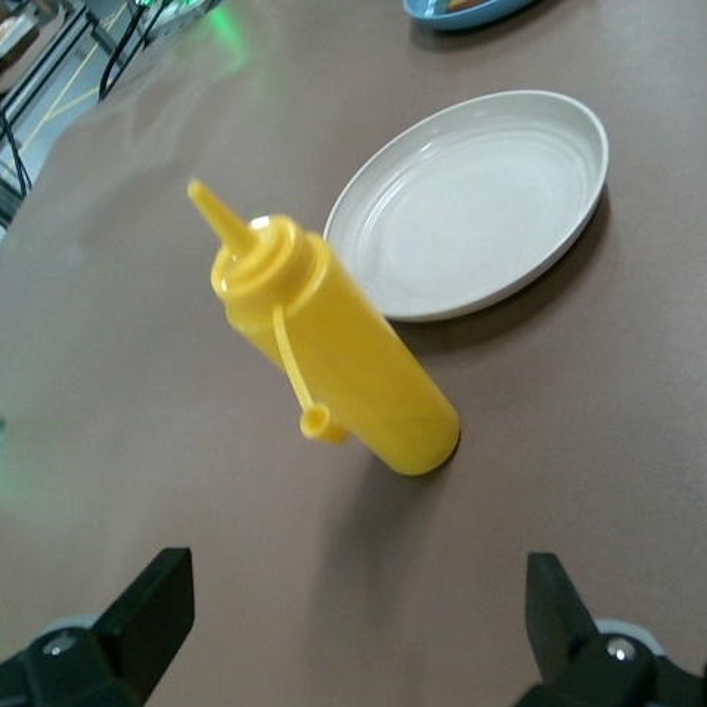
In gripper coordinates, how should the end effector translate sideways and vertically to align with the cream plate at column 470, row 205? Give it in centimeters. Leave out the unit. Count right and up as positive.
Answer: (6, 14)
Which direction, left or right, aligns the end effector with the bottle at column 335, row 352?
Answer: left
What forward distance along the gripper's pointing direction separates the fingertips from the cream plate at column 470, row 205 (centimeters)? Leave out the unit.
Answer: 24
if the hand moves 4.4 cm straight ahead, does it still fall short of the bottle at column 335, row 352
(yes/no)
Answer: Yes
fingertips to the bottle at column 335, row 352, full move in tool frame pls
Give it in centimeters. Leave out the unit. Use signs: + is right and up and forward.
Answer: (-1, 5, 6)
